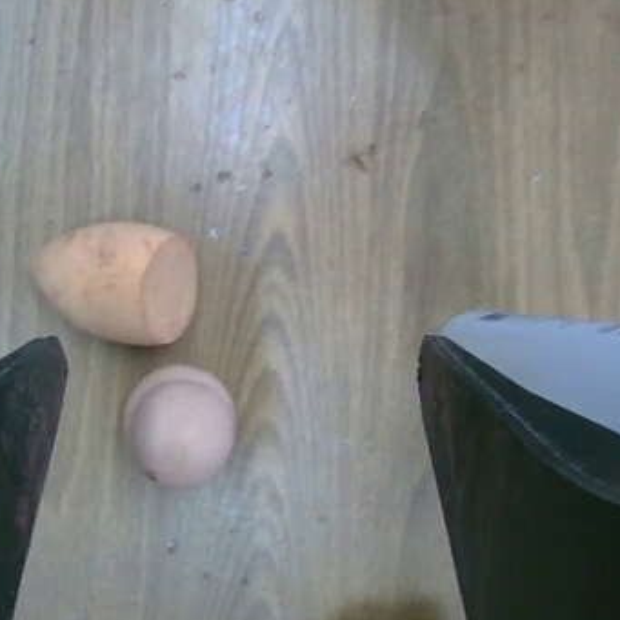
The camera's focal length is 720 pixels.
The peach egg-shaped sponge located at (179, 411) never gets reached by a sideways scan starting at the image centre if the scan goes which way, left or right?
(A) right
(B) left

A

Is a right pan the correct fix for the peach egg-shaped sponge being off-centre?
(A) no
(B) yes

A

